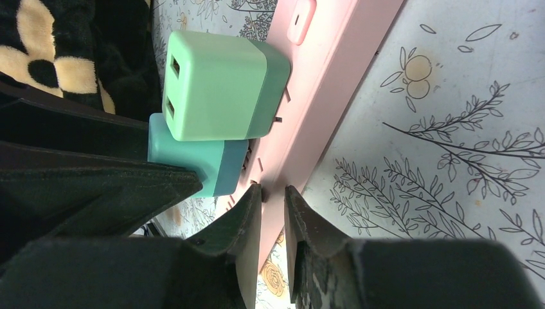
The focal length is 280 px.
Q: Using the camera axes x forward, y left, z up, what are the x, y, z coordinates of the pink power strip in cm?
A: [10.1, -1.9, 4.5]
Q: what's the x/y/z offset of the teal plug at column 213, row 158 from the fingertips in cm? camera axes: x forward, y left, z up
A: [-1.6, 2.9, 1.8]
